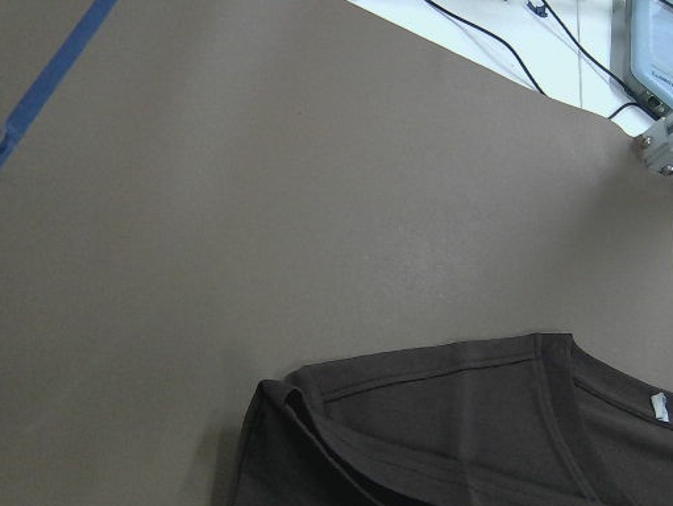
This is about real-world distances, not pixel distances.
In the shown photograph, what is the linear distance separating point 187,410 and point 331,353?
71mm

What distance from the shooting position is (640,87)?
67.5cm

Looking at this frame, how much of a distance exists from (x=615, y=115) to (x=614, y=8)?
208mm

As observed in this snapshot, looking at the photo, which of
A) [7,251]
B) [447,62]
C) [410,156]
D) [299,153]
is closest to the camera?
[7,251]

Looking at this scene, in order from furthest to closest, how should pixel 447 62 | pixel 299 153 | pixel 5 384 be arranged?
pixel 447 62 > pixel 299 153 > pixel 5 384

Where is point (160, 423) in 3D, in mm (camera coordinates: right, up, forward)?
(-71, -69, 247)

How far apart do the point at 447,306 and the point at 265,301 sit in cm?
10.0

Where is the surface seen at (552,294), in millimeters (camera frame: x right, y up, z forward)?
(126, -24, 357)

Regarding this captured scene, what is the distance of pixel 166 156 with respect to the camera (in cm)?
30.8

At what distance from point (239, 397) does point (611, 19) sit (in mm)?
726

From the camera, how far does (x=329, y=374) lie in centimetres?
28.3

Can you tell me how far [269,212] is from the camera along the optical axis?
1.032ft

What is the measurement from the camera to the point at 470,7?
664mm

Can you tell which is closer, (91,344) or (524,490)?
(91,344)

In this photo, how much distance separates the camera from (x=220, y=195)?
309 millimetres

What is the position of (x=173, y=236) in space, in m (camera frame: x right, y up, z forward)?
(-0.077, 0.008, 0.288)

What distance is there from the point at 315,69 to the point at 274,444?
228mm

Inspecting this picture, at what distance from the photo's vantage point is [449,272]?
33.8 centimetres

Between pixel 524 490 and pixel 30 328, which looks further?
pixel 524 490

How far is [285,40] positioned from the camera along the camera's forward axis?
1.246ft

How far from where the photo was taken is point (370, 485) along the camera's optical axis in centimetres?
26.2

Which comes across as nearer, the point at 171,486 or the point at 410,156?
the point at 171,486

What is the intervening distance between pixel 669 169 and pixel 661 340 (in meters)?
0.14
